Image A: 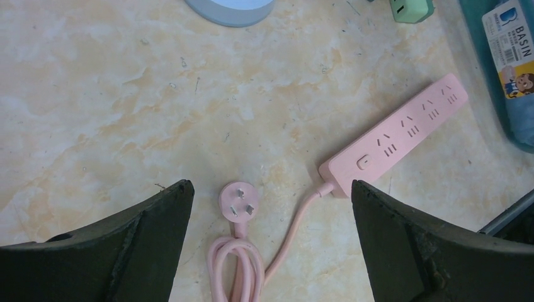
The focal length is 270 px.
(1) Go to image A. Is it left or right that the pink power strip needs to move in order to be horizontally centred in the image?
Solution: left
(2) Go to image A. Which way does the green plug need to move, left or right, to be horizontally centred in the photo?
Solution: left
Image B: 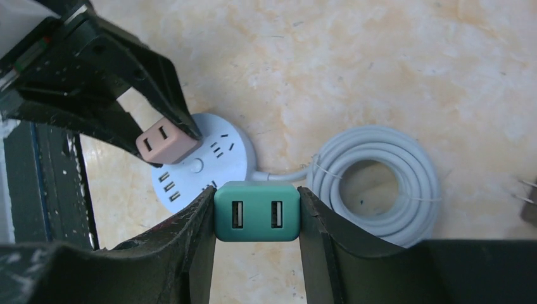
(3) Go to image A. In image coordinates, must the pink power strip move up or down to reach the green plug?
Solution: up
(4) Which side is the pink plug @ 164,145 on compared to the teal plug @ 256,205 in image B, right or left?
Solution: left
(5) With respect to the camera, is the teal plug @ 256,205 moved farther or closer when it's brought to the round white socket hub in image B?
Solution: farther
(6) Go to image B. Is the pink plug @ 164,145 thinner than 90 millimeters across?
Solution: Yes.
